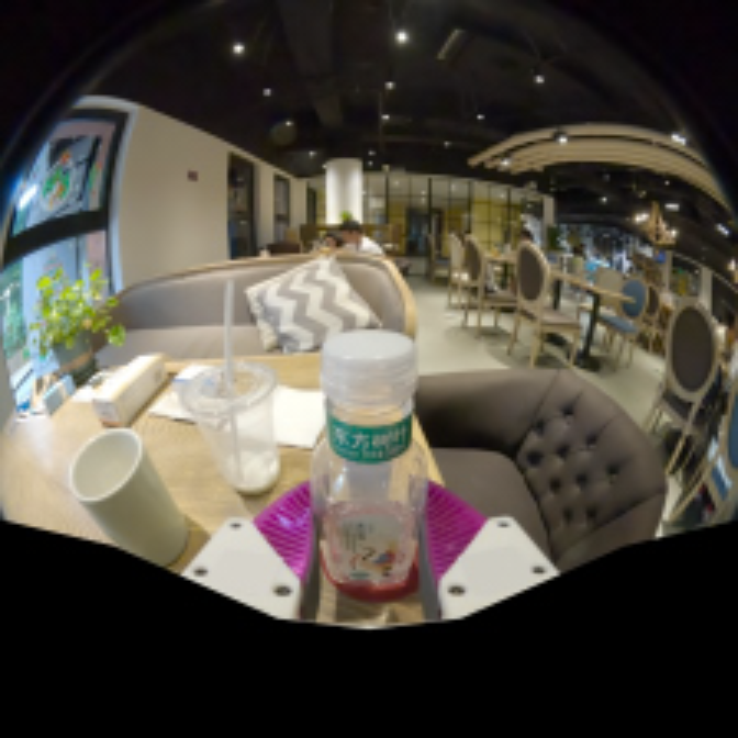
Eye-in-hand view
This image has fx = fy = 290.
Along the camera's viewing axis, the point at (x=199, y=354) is 41.1 in out.
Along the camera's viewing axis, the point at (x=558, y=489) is 18.2 in out.
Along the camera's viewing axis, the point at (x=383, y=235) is 187.4 in out.
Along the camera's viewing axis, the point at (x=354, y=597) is 6.1 in out.
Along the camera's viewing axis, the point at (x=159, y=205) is 62.4 in out.
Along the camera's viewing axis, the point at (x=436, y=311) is 142.2 in out.
